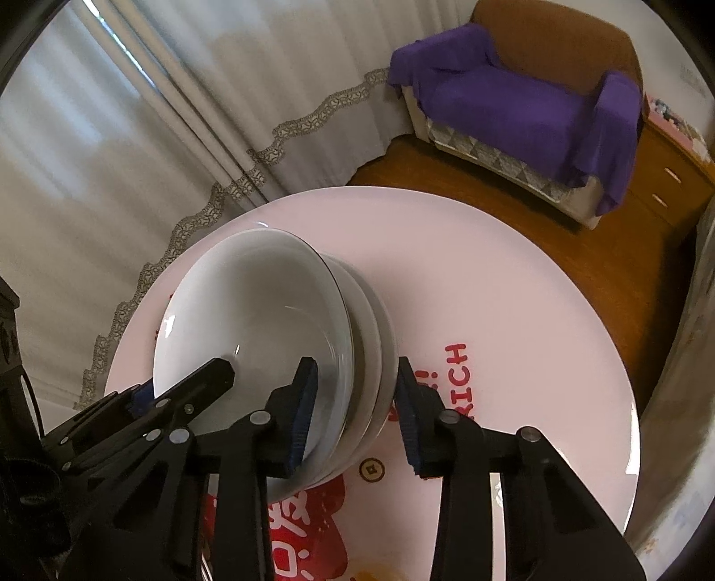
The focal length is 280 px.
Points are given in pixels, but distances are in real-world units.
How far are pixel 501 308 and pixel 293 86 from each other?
2.932 ft

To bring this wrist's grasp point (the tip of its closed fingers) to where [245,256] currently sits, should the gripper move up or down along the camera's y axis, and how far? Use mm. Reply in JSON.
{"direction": "up", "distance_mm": 56}

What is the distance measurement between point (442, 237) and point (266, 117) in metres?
0.807

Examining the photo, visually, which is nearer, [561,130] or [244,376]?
[244,376]

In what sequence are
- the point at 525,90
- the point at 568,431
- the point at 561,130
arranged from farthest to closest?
the point at 525,90 → the point at 561,130 → the point at 568,431

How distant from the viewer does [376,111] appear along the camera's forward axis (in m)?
0.898

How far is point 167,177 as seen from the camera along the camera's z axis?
1.987ft

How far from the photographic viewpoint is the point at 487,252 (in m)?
0.153

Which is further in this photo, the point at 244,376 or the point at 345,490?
the point at 244,376

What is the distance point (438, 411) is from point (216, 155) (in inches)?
31.77

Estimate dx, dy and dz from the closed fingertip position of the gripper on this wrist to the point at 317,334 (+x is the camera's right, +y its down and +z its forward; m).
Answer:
(-0.019, -0.016, 0.013)

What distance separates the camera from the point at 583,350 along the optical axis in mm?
110

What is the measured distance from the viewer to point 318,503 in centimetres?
12.5

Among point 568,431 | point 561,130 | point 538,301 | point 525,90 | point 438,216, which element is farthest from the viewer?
point 525,90

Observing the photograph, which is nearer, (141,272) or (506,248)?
(506,248)

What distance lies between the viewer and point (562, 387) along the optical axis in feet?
0.356

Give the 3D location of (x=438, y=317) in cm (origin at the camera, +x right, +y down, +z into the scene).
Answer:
(4.9, 1.3, 14.9)

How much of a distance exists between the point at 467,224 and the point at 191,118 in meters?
0.726

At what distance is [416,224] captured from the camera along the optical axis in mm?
179

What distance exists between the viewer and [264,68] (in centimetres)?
57.6

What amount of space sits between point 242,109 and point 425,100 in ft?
1.981

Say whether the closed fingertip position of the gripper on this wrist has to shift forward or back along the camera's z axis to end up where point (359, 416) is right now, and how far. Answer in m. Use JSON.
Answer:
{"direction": "back", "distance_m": 0.026}

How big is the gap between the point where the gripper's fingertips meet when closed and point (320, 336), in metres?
0.026

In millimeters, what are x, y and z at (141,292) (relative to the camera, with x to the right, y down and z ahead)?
(-719, -9, 744)

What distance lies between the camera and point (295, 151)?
0.842m

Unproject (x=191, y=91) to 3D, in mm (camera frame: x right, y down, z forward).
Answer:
(-403, -512, 462)

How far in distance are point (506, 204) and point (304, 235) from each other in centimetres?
85.6
